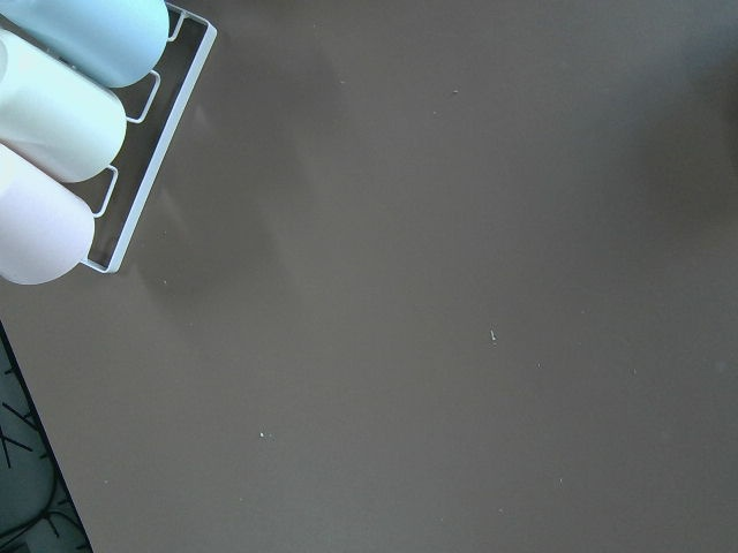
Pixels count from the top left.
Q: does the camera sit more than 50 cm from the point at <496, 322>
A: Nope
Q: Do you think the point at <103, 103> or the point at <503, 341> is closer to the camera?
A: point at <103, 103>
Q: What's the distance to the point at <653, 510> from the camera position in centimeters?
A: 40.0
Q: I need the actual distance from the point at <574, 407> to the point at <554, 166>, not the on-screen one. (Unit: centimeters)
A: 18.3
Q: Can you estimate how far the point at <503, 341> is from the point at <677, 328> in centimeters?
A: 12.6
